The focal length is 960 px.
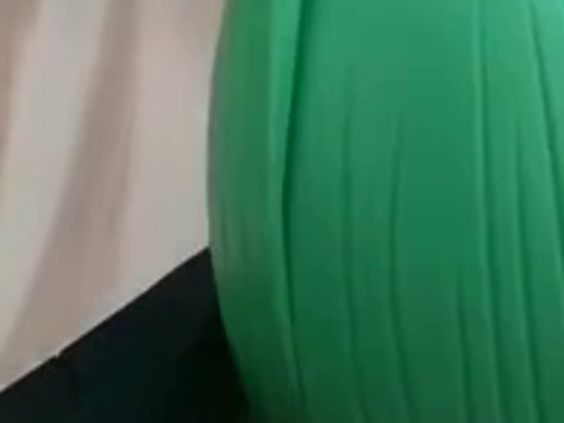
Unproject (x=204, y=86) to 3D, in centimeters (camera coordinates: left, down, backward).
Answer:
(2.8, -4.7, -36.3)

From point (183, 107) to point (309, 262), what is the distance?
0.945ft

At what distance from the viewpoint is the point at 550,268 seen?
6.9 centimetres

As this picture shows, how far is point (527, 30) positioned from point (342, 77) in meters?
0.014

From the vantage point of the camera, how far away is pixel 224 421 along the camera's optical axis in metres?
0.086

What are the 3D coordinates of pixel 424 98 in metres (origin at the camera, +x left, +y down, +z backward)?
(-0.010, -0.008, -0.068)

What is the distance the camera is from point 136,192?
0.331 metres

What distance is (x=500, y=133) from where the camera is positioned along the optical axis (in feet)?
0.222

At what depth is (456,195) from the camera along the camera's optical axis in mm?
69

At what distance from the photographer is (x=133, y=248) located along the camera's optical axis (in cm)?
31.4

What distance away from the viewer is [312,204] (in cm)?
7.3

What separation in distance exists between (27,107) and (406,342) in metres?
0.312

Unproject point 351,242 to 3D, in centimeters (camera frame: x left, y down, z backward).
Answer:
(-0.5, 0.2, -7.2)

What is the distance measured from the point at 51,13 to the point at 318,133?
350mm

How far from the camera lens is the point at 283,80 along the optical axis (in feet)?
0.237

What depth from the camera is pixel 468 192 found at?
6.9 cm
